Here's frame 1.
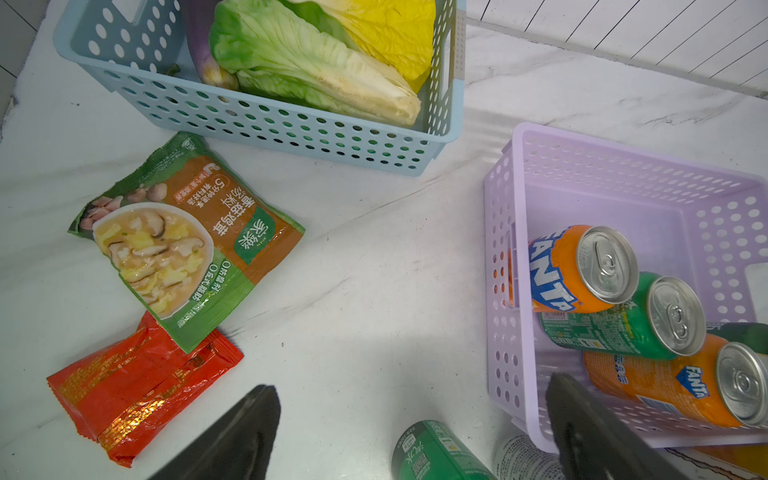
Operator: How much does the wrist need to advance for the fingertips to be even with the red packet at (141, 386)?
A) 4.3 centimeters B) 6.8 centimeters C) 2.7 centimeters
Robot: B
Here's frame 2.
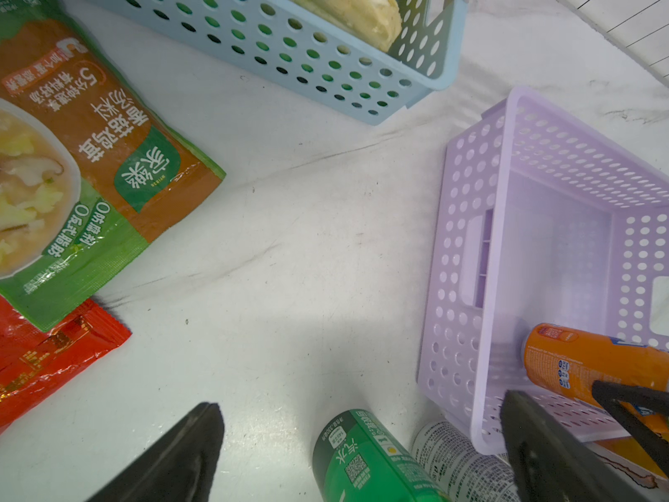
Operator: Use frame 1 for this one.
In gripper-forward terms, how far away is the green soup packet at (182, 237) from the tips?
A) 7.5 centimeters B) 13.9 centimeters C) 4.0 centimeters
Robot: B
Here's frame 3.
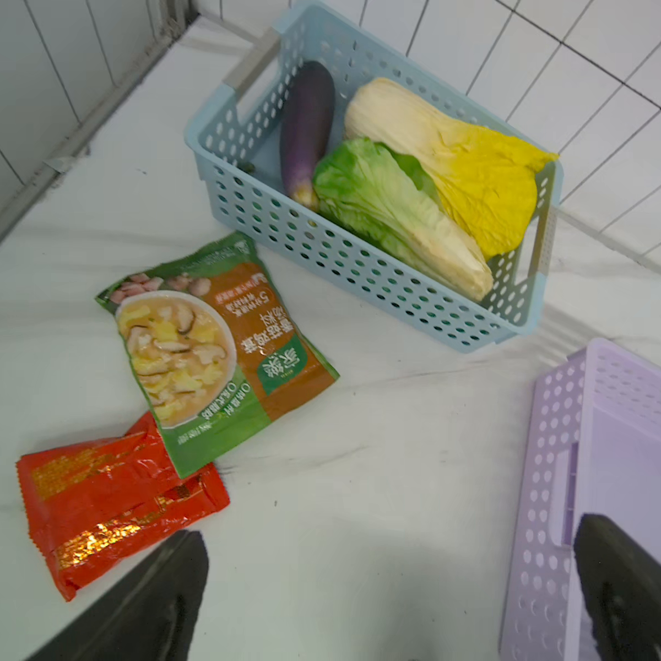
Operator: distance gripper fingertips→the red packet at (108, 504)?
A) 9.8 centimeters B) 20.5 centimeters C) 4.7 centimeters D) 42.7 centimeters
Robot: B
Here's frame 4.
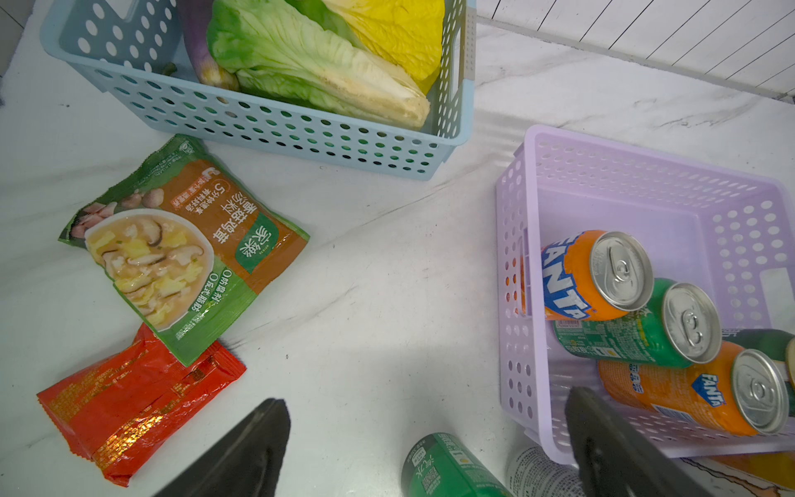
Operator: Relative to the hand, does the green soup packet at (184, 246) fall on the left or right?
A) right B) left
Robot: B
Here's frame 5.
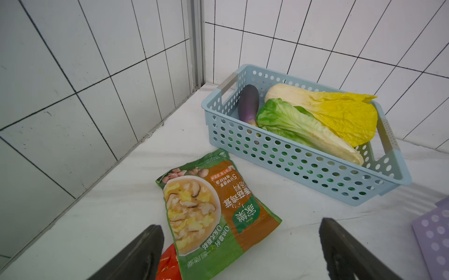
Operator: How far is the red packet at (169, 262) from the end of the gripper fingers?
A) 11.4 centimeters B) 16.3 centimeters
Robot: A
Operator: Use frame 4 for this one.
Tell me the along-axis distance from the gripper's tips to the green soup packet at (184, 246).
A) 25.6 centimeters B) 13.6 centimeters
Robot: B
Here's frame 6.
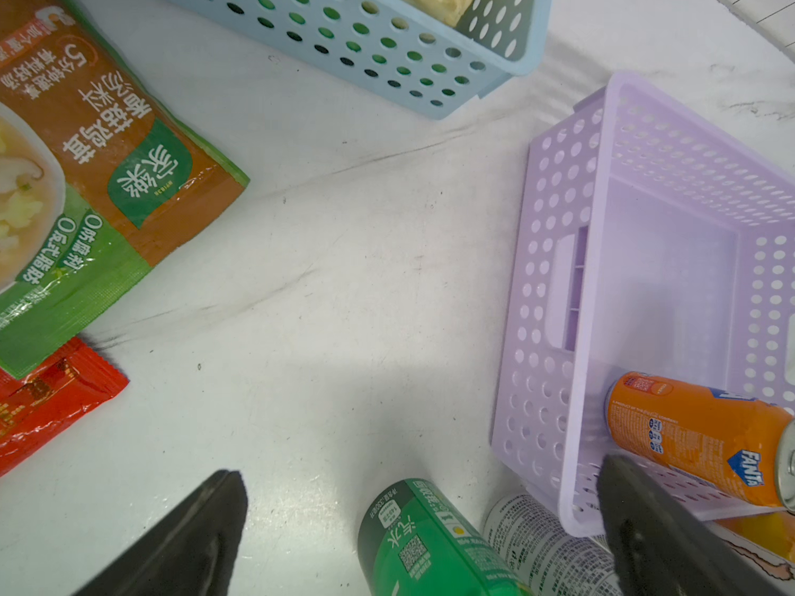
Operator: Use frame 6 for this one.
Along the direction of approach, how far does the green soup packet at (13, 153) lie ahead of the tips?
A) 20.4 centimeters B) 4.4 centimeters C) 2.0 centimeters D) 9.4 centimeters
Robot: D
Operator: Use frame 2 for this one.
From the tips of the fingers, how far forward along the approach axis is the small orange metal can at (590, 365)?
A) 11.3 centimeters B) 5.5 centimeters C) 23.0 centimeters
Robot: A
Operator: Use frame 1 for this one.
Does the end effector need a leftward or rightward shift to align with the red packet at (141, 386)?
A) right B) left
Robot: B
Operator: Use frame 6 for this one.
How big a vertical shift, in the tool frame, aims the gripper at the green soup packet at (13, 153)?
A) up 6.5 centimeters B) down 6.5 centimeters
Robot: A
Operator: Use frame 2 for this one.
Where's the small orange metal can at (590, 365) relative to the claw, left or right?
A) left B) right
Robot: B
